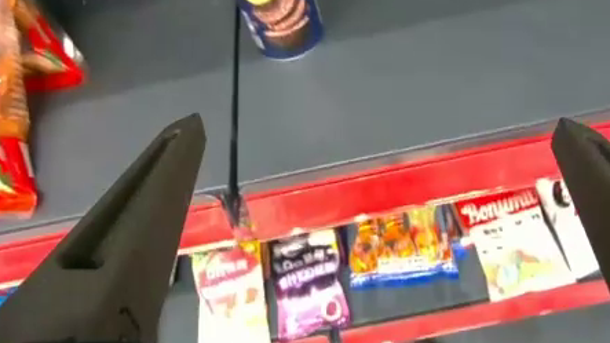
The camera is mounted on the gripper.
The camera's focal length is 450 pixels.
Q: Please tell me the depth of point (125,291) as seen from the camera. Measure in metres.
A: approximately 0.084 metres
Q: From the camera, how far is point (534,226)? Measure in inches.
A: approximately 25.0 inches
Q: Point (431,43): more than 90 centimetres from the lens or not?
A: no
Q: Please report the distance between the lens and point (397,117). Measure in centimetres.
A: approximately 33.7 centimetres
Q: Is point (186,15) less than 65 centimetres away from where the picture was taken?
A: yes
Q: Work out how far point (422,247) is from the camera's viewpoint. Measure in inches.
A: approximately 26.1 inches
